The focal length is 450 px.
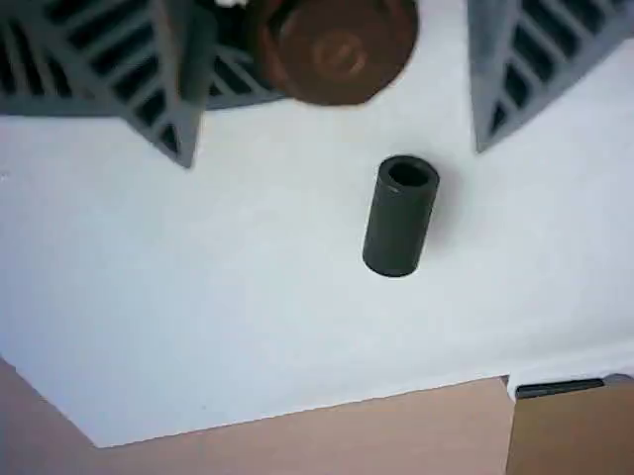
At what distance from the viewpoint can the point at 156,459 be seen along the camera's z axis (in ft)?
0.619

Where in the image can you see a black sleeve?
[398,216]

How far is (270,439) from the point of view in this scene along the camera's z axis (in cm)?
19.7

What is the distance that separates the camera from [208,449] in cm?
19.3
